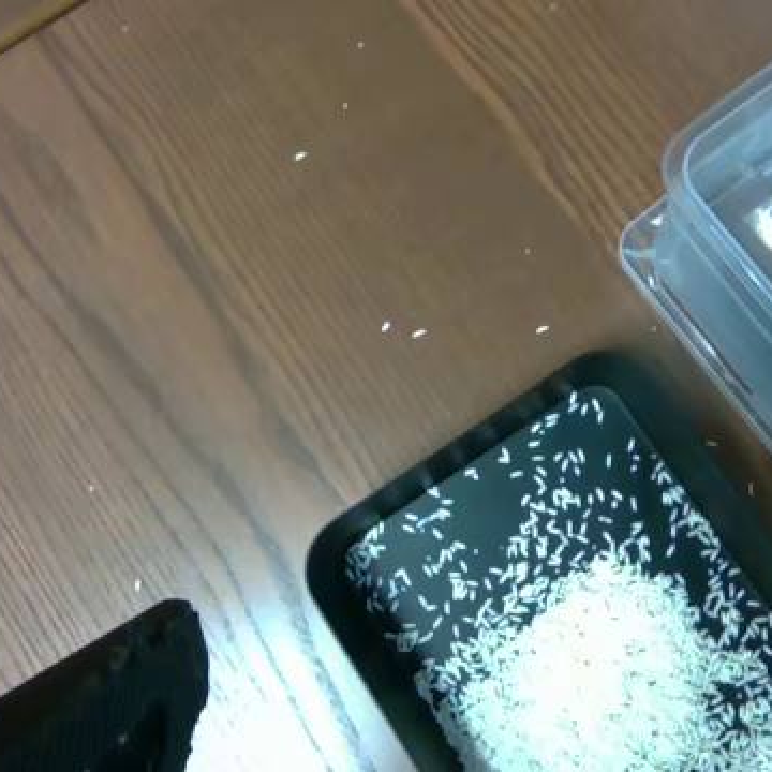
- Say whether the arm needs to shift left or right to align with the black tray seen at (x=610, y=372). Tell me briefly.
- Right, no doubt.
- How far does the hand need to go straight ahead to be even with the black tray? Tell me briefly.
- Approximately 0.27 m.
